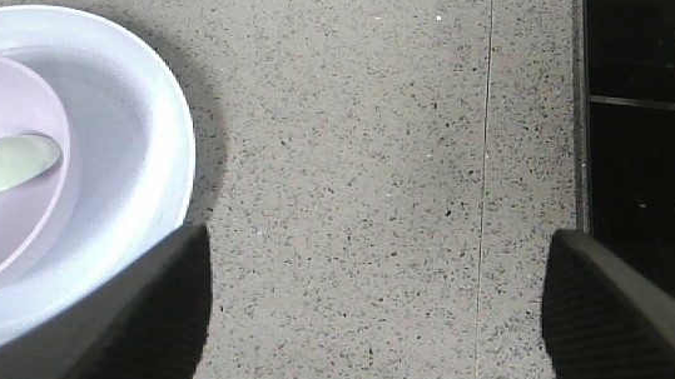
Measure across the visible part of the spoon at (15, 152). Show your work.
Physical span: about 2.7 cm
Opposite edges: (10, 137), (24, 181)
Span in pixels = sqrt((24 - 10)^2 + (181 - 137)^2) = 46 px
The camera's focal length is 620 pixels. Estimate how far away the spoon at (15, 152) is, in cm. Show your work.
Distance from the camera = focal length * physical span / span in pixels = 620 * 2.7 / 46 = 36.4 cm
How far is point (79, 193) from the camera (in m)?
0.355
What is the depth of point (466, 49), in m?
0.407
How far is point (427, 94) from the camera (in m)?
0.392
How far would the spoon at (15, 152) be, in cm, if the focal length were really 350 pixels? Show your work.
Distance from the camera = focal length * physical span / span in pixels = 350 * 2.7 / 46 = 20.5 cm
